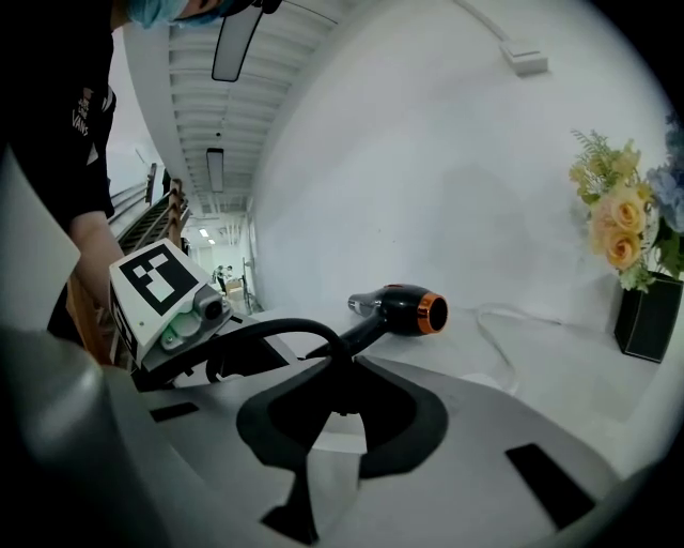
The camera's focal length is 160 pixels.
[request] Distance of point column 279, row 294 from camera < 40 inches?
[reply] no
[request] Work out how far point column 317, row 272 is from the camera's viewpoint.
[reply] 915 millimeters from the camera.
